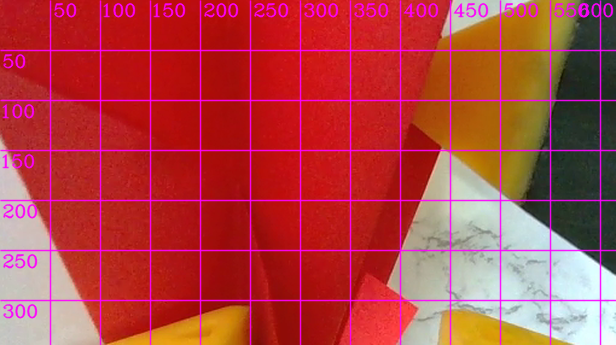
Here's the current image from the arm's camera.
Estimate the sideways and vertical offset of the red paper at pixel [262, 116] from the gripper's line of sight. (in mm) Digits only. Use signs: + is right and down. [-17, -39]
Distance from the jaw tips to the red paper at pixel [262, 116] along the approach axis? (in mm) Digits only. 18
